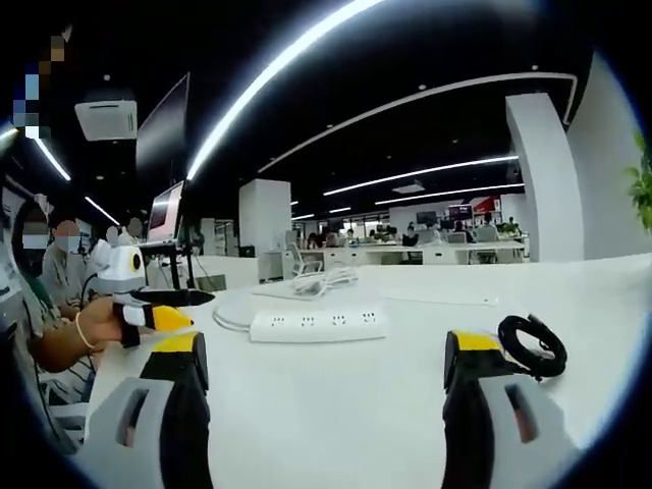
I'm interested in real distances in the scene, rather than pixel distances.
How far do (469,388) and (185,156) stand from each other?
469.0 centimetres

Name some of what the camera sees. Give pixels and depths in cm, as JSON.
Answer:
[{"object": "power strip", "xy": [318, 325], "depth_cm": 29.1}, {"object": "monitor", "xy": [167, 209], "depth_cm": 75.2}]

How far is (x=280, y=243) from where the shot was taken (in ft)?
15.432

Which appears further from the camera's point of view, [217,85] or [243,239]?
[243,239]

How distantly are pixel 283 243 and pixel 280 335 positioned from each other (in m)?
4.380

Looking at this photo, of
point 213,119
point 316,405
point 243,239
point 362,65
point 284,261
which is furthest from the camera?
point 243,239

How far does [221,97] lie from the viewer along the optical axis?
6.842ft

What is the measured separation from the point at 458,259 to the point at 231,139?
13.037 ft

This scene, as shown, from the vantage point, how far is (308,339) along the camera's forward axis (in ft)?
0.933

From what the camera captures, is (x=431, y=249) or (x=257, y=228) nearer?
(x=431, y=249)

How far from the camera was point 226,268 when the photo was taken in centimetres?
204.0

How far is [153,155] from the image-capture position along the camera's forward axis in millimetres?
706

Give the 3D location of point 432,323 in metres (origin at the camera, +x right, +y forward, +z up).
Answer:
(0.175, 0.302, -0.131)

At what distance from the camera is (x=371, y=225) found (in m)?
5.189

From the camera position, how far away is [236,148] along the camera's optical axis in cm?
364.1

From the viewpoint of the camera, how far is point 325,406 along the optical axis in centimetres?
15.0

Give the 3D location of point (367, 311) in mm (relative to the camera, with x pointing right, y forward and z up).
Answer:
(65, 313, -104)

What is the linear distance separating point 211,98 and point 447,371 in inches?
125.42
